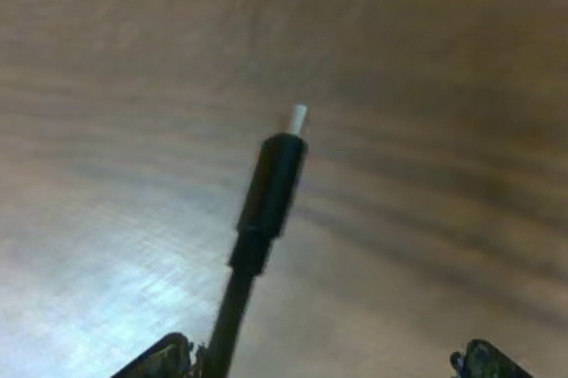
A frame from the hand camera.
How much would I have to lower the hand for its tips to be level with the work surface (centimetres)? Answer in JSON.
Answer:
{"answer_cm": 4.0}
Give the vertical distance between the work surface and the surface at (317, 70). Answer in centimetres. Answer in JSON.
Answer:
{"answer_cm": 0.0}
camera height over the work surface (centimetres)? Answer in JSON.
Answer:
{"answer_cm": 12.1}
